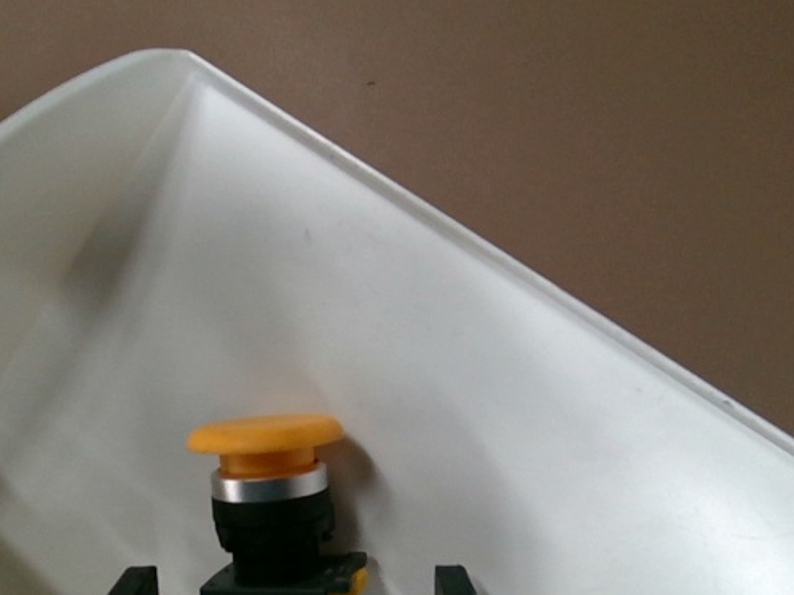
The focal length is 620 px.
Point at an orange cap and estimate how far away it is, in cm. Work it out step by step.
Location: (267, 445)
Endpoints: (197, 452), (335, 441)
Span in pixels = √((335 - 197)² + (452 - 441)²) = 138 px
Physical span ≈ 3.6 cm
Depth = focal length × physical span / span in pixels = 620 × 3.6 / 138 = 16.2 cm
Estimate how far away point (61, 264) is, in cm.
18.8
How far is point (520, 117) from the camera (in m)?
0.368
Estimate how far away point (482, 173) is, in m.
0.371
